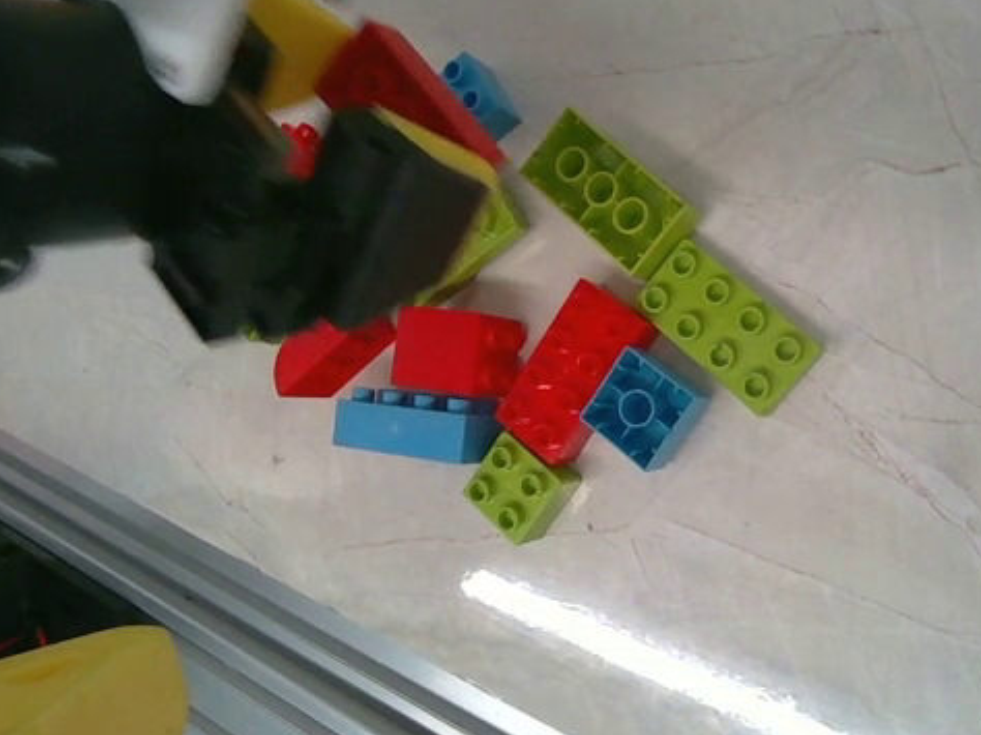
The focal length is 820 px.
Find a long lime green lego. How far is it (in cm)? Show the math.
Position in the image: (706, 309)
Endpoints: (658, 270), (794, 385)
Apparent span = √((794 - 658)² + (385 - 270)²) = 178 px
Actual span ≈ 6.4 cm
Distance = focal length × actual span / apparent span = 820 × 6.4 / 178 = 29.5 cm
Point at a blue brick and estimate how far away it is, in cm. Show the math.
Position in the image: (646, 406)
Endpoints: (604, 381), (683, 438)
Apparent span = √((683 - 604)² + (438 - 381)²) = 97 px
Actual span ≈ 3.4 cm
Distance = focal length × actual span / apparent span = 820 × 3.4 / 97 = 28.7 cm
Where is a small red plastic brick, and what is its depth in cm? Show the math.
Position in the image: (595, 326)
Endpoints: (528, 443), (620, 303)
Apparent span = √((620 - 528)² + (443 - 303)²) = 168 px
Actual span ≈ 6.3 cm
Distance = focal length × actual span / apparent span = 820 × 6.3 / 168 = 30.8 cm
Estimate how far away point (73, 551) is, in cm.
45.0
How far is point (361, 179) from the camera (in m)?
0.199
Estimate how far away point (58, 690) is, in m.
0.074
